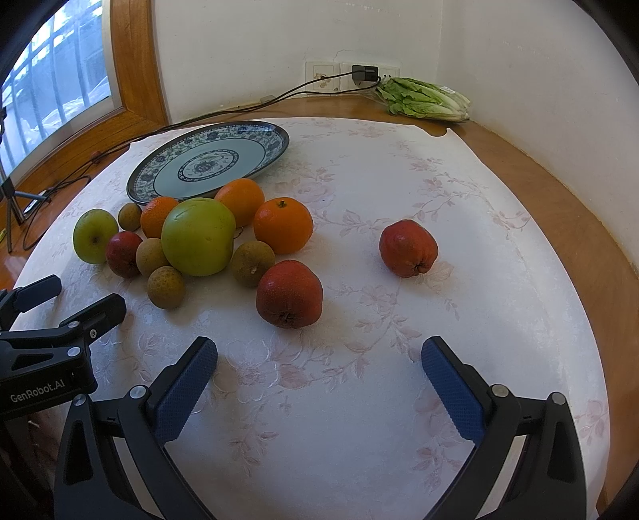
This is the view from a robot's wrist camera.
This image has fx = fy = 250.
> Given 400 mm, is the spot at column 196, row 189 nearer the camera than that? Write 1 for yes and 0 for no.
1
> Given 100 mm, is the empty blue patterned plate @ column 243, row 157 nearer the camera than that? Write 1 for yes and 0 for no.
0
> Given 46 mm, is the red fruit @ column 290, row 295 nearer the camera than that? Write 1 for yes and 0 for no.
0
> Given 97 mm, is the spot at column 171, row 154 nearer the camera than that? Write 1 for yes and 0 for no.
0
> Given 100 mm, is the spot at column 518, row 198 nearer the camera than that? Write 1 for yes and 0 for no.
0
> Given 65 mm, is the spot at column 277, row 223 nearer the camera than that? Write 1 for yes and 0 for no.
0
